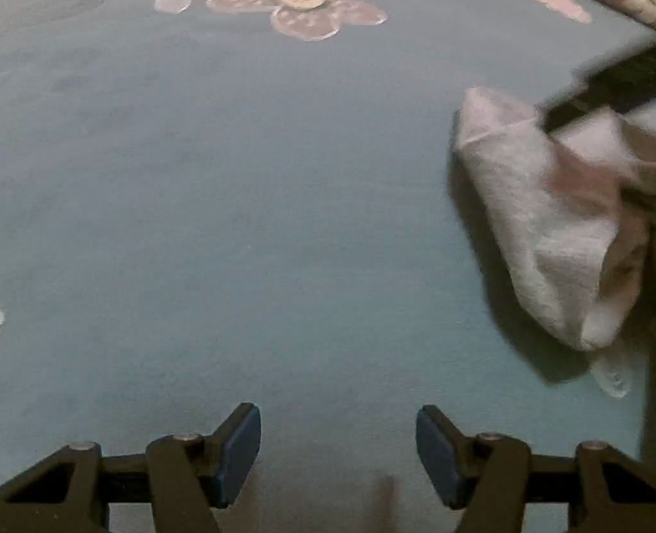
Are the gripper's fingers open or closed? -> They are open.
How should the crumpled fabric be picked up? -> Pinch a raised fold of the cloth and lift it gently, without catching the surface underneath.
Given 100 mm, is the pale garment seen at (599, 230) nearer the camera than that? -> Nope.
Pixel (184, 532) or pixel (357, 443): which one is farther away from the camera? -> Pixel (357, 443).
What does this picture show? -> A gripper's two dark fingers are over a blue-grey surface with flower designs, and a bunched pale cloth is at the right beside a dark object.
